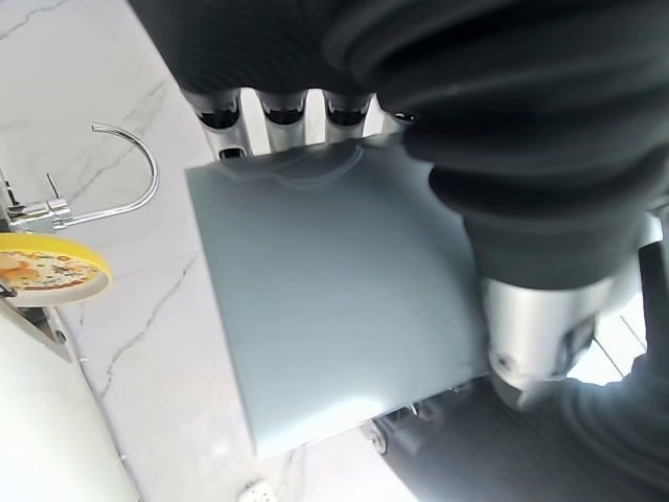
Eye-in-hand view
Between pixel 454,192 and pixel 232,423, the more distant from the lens is pixel 232,423.
The Euclidean distance from pixel 252,291 to pixel 320,275 measures 1.7 cm.
The distance from the camera to pixel 320,275 is 8.0 cm.
From the lens, pixel 252,291 is about 7.7 cm away.
In this image, the depth of pixel 233,194 is roughly 8.5 cm.
The distance from the camera to pixel 415,328 is 8.2 cm.
